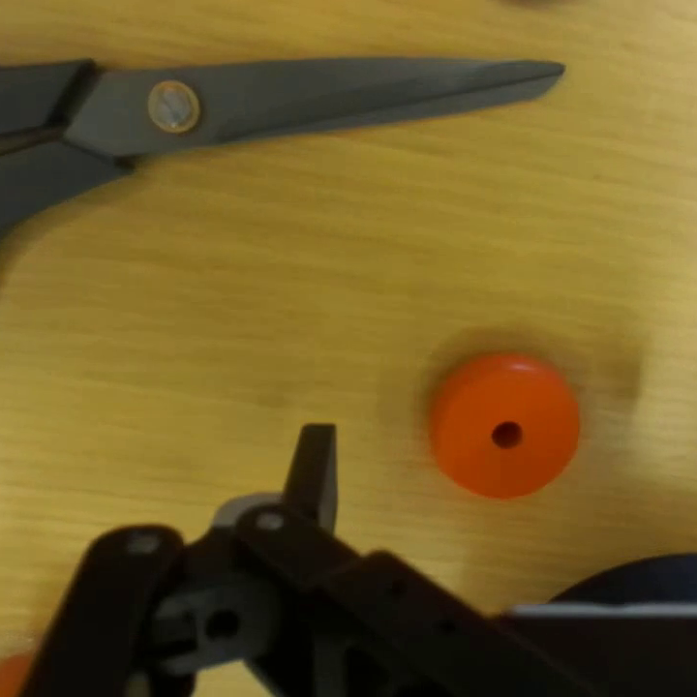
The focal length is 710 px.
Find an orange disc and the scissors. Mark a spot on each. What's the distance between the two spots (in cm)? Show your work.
Orange disc: pixel (505, 419), depth ≈ 17.2 cm
Scissors: pixel (102, 117), depth ≈ 14.4 cm
Gap in the image plane ≈ 10.7 cm
Depth gap = 17.2 - 14.4 = 2.8 cm
Distance = √(gap in the image plane² + depth gap²) = √(10.7² + 2.8²) = 11.1 cm
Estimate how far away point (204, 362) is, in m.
0.172
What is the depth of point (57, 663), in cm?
8.4
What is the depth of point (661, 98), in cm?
15.8
